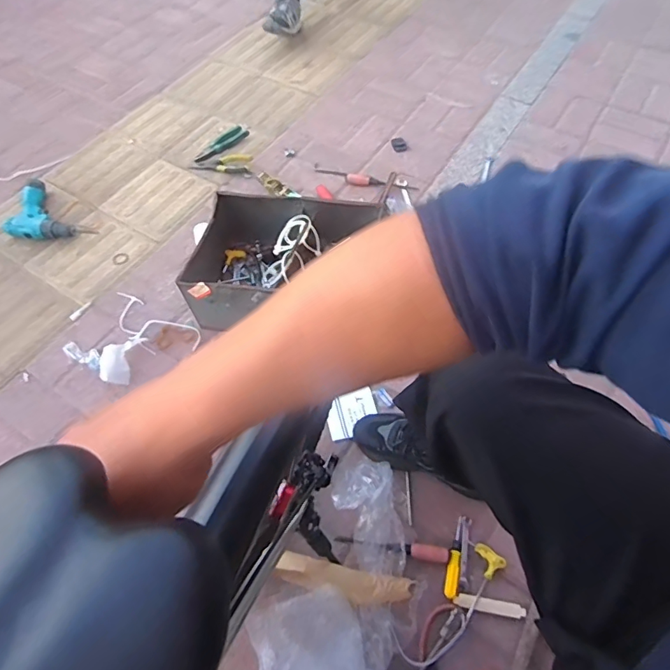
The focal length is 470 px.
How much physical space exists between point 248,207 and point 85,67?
1.039m

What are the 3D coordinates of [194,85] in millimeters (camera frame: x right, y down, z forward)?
(-459, -815, 1525)

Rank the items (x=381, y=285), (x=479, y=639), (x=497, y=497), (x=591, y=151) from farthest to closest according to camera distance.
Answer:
1. (x=591, y=151)
2. (x=479, y=639)
3. (x=497, y=497)
4. (x=381, y=285)

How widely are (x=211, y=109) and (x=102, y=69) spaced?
0.473 meters

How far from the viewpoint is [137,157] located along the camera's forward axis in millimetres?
1365

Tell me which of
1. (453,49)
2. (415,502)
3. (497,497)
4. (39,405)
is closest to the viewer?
(497,497)

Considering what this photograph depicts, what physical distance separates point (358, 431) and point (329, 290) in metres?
0.707

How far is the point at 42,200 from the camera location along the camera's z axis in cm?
127.2

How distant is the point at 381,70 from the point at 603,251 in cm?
162.4

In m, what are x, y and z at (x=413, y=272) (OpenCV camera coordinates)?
(0.038, -0.030, 0.227)

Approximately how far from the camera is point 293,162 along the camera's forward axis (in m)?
1.356

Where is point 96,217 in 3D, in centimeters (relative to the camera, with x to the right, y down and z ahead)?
(-63.3, -31.2, 123.8)

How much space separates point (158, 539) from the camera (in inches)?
8.04

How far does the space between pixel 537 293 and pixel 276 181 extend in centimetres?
117.8

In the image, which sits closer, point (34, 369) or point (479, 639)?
point (479, 639)

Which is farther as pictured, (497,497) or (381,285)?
(497,497)

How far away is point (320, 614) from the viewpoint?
0.725 m

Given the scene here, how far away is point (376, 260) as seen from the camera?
232 mm

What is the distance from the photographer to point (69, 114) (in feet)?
4.828

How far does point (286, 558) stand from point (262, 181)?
3.150 feet

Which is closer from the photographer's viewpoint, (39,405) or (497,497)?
(497,497)

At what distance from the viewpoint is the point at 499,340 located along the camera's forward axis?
0.235 metres

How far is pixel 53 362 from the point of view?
1022mm
